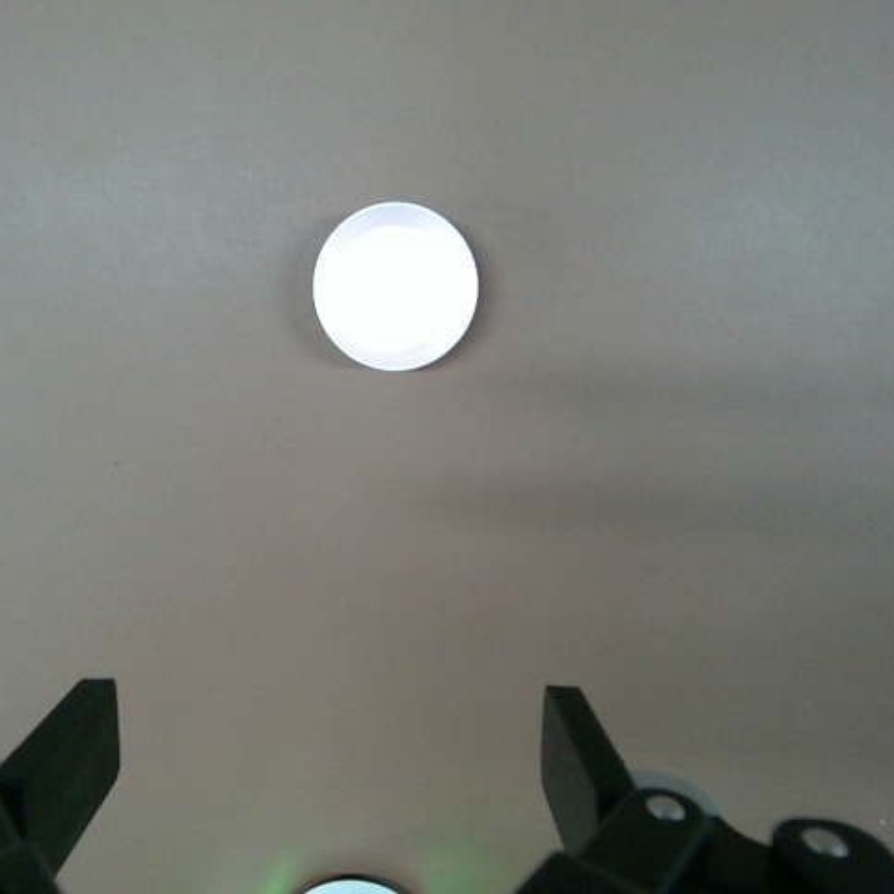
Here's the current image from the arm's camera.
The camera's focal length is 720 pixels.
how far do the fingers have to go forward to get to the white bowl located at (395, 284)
About 41.4 cm.
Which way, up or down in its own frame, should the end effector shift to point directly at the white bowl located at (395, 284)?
Move up.
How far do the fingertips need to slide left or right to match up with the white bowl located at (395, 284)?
Best guess: 2.5 cm to the right.
